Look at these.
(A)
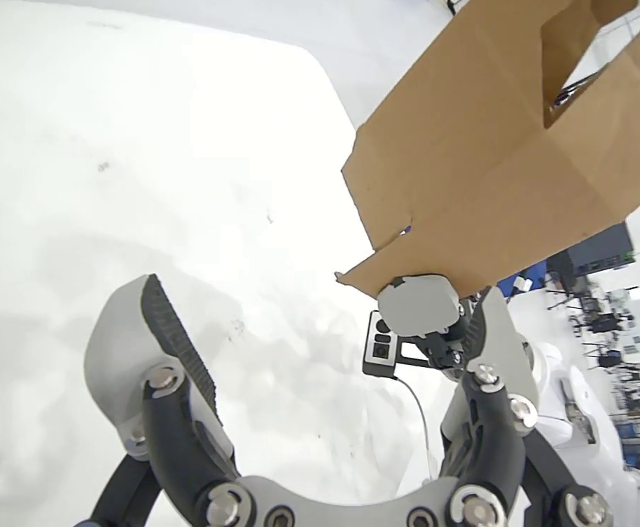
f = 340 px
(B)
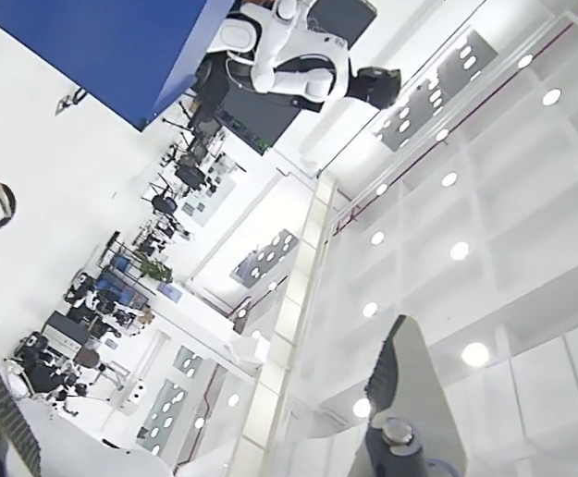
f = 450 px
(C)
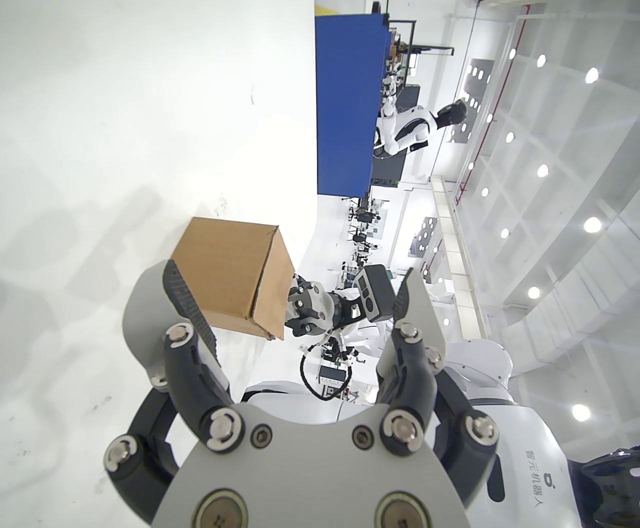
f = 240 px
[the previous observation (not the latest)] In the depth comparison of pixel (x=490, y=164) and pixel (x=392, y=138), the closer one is pixel (x=490, y=164).
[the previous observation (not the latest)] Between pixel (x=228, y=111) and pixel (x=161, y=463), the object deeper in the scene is pixel (x=228, y=111).
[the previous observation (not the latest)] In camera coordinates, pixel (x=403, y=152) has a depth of 30.8 feet.
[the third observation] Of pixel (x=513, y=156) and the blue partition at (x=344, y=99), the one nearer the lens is the blue partition at (x=344, y=99).
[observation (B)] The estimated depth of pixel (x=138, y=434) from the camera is 25.1 feet.
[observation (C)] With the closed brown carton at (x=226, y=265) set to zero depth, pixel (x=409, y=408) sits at -0.4 feet.
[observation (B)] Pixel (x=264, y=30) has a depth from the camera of 7.1 feet.
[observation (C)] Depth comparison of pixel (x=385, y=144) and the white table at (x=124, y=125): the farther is pixel (x=385, y=144).
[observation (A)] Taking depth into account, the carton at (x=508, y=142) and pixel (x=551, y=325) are 19.5 feet apart.
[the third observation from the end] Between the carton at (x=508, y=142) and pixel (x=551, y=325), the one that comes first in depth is the carton at (x=508, y=142).
